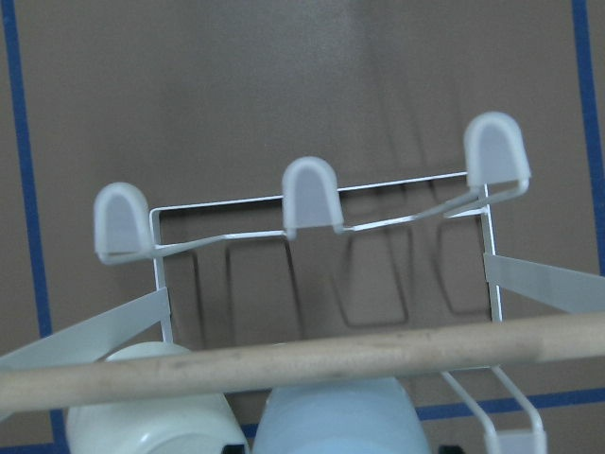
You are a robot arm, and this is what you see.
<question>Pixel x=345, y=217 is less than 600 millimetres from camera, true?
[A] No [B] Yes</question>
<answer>[B] Yes</answer>
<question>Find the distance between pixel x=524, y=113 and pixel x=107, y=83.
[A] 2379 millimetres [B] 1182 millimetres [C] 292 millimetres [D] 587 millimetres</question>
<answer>[C] 292 millimetres</answer>
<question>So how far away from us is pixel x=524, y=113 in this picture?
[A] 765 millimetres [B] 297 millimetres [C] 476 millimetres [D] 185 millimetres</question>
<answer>[B] 297 millimetres</answer>
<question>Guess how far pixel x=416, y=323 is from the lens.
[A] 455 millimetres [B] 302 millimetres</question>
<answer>[B] 302 millimetres</answer>
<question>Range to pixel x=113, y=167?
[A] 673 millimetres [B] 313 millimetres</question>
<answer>[B] 313 millimetres</answer>
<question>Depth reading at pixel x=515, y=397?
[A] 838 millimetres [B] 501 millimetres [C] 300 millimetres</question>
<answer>[C] 300 millimetres</answer>
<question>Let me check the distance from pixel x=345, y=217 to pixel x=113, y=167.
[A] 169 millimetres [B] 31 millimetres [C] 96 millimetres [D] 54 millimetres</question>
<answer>[A] 169 millimetres</answer>
